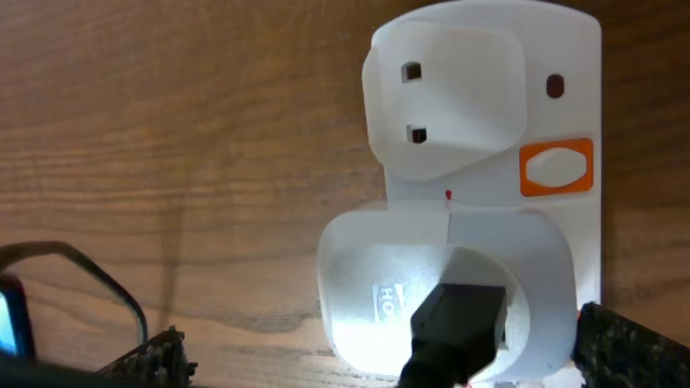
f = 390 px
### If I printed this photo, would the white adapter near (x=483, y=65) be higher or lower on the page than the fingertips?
The white adapter near (x=483, y=65) is higher in the photo.

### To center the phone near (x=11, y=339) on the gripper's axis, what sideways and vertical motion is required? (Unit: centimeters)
The gripper should go 23.7 cm to the left and 11.3 cm down.

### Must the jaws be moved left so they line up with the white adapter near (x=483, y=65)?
nope

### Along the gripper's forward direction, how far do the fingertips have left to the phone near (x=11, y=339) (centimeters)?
12.3 cm from the fingertips.

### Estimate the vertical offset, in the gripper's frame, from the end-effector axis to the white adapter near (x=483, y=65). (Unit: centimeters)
The gripper should go 6.4 cm up.

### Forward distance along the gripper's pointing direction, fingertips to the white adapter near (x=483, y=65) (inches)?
About 1.6 in.

